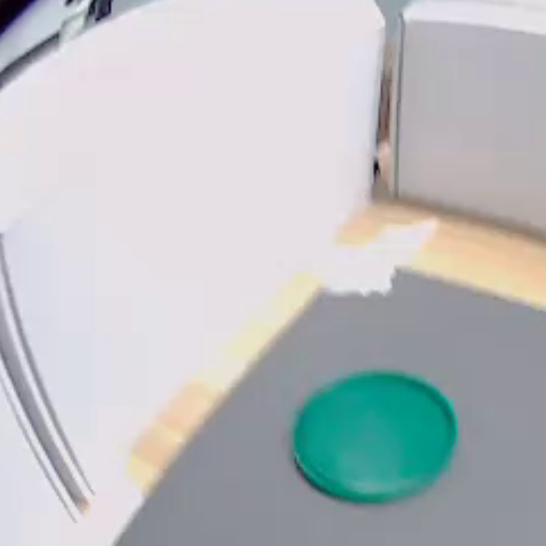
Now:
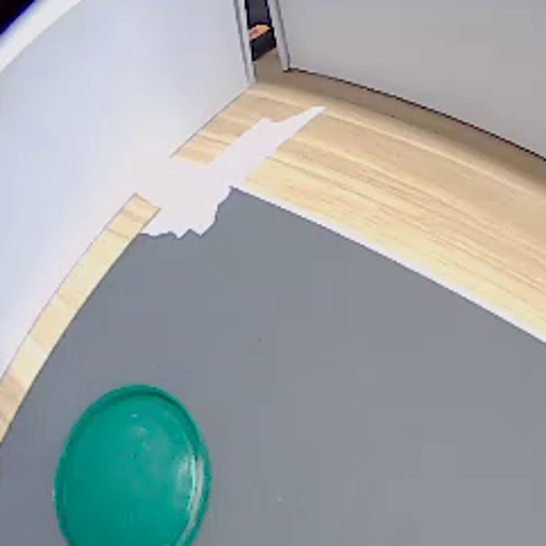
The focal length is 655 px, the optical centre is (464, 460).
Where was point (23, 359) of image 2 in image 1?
[207, 373]
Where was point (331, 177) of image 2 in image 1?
[469, 261]
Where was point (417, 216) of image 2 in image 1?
[540, 282]
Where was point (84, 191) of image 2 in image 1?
[273, 240]
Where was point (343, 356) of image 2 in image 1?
[527, 354]
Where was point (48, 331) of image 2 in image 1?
[243, 350]
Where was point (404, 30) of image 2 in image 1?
[506, 155]
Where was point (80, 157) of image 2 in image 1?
[276, 205]
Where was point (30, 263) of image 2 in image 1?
[229, 283]
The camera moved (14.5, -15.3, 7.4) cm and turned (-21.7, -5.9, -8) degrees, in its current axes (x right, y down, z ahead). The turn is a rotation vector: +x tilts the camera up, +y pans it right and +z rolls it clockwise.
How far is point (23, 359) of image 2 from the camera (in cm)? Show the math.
In image 1: (207, 373)
Lens distortion: too large to triangulate
Depth ≈ 25.8 cm
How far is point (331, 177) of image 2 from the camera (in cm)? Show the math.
In image 1: (469, 261)
Lens distortion: too large to triangulate
Depth ≈ 29.0 cm
